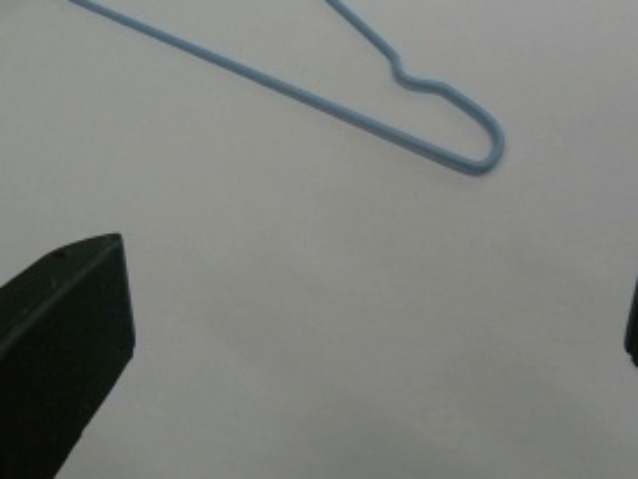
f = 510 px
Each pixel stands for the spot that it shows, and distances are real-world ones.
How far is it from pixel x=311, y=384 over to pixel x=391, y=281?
Best guess: 51 millimetres.

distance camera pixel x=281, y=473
I'd estimate 172 millimetres.

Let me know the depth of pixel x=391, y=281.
205 millimetres or so.

